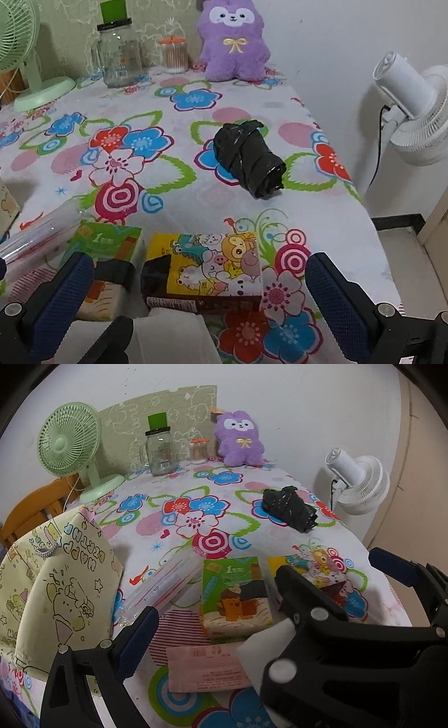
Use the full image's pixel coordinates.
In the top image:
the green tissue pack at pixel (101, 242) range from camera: 16.1 cm
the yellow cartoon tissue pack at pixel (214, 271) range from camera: 14.7 cm
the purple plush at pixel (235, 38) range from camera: 43.6 cm
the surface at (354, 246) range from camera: 18.9 cm
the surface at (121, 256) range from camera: 15.5 cm
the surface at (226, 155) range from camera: 25.2 cm
